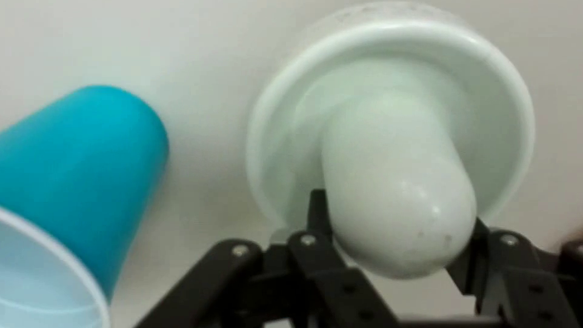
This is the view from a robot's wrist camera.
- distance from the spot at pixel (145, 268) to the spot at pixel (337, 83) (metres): 0.238
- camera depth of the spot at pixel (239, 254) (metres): 0.116
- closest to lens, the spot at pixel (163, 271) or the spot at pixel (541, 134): spot at pixel (541, 134)
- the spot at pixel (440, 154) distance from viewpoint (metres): 0.141
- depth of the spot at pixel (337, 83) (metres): 0.158
